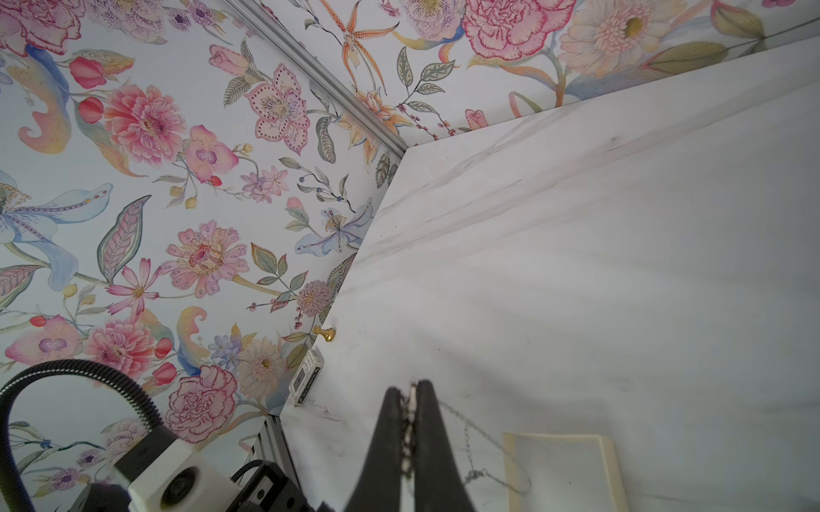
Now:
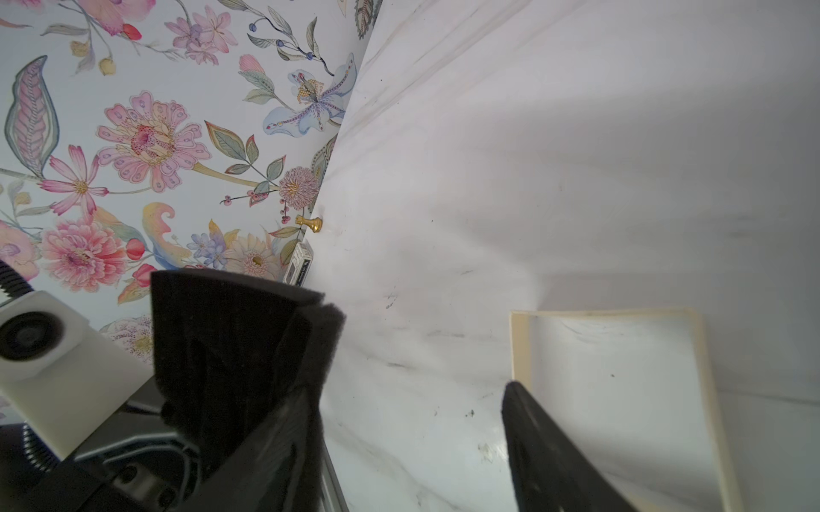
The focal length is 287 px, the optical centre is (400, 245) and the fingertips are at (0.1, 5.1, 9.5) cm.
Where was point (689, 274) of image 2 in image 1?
[602, 412]
